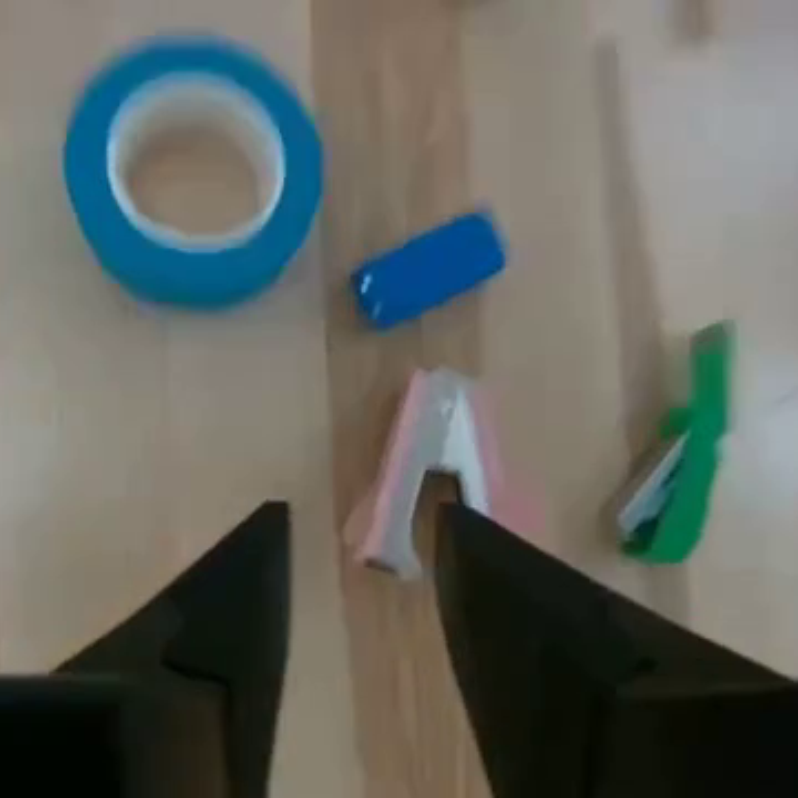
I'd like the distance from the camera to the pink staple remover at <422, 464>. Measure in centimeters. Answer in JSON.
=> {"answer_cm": 18.6}
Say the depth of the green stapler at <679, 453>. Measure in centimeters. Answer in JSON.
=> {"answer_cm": 20.1}
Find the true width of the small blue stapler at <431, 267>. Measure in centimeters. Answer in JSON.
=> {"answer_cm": 1.9}
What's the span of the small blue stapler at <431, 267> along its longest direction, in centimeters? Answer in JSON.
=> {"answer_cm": 4.1}
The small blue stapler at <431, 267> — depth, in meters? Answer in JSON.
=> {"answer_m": 0.183}
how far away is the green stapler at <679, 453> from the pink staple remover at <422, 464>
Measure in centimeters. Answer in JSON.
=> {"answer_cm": 7.7}
